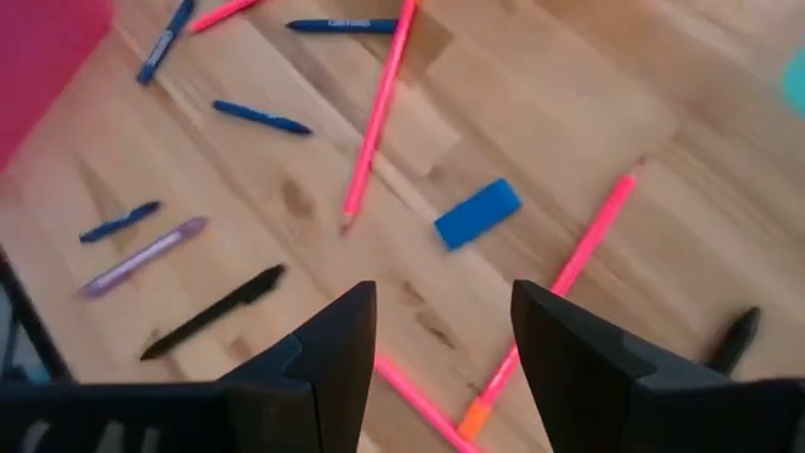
The blue eraser at (478,212) less wide than 40 mm? Return JSON. Answer: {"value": true}
Estimate the physical length of the blue eraser at (478,212) from the picture. In millimeters, please. Return JSON. Answer: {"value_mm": 52}
